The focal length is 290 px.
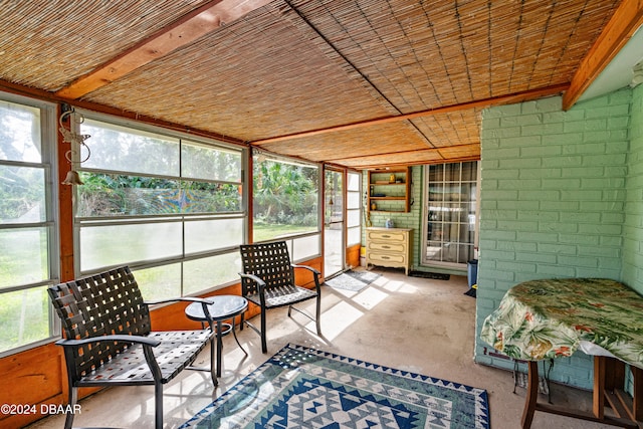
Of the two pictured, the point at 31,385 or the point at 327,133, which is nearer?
the point at 31,385

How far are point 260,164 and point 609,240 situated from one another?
3510mm

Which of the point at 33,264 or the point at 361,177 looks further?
the point at 361,177

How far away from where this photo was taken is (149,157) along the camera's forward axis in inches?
103

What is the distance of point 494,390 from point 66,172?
11.6 ft

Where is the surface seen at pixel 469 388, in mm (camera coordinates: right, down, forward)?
(1134, 1330, 2209)

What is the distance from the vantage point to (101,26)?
124 cm

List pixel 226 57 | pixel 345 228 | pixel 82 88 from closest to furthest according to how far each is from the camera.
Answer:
pixel 226 57 → pixel 82 88 → pixel 345 228

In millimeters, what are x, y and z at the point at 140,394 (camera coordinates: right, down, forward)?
(-1369, 1358, 2180)

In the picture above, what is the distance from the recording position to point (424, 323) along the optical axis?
136 inches

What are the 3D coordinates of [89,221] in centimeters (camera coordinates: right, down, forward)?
(-178, 5, 221)

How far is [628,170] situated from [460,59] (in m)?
1.61

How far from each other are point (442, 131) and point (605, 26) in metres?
1.82

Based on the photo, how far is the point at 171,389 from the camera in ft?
7.28

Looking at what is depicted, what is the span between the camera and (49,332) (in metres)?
2.03

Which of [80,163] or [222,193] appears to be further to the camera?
[222,193]

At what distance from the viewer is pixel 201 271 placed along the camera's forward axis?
10.1 ft

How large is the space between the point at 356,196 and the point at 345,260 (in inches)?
57.6

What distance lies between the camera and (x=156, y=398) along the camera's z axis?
5.21ft

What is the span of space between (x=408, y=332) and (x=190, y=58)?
317cm

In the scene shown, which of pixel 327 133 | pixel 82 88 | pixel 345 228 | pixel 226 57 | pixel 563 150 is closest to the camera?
pixel 226 57

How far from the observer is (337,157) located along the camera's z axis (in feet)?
15.4

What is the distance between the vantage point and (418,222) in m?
6.07
